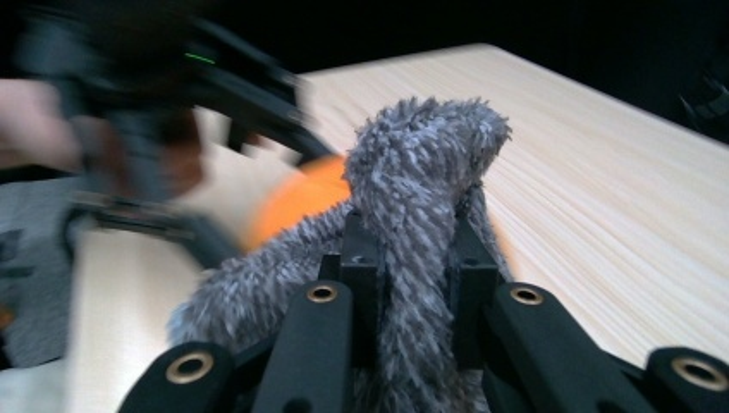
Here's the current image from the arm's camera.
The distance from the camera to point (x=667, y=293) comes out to twenty-five centimetres.
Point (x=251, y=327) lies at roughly eight centimetres from the camera.
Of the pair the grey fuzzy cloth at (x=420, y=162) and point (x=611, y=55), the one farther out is point (x=611, y=55).
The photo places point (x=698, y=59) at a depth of one hundred twenty-three centimetres.
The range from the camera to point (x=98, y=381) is twenty centimetres.
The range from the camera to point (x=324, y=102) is forty-seven centimetres.
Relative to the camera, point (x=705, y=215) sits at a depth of thirty-one centimetres.
